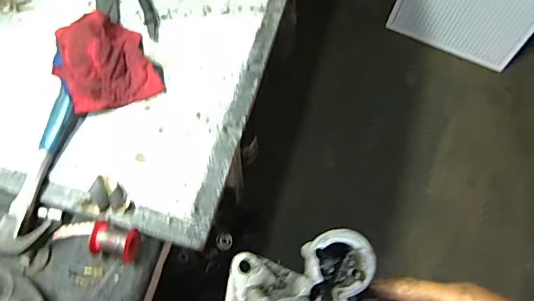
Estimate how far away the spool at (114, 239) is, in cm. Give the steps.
Edge pixels: (89, 236), (139, 247)
Actual size: about 7.3 cm
Size in pixels = sqrt((139 - 89)^2 + (247 - 236)^2) = 51 px
Focal length: about 430 px
Distance = focal length * actual size / size in pixels = 430 * 7.3 / 51 = 61.5 cm
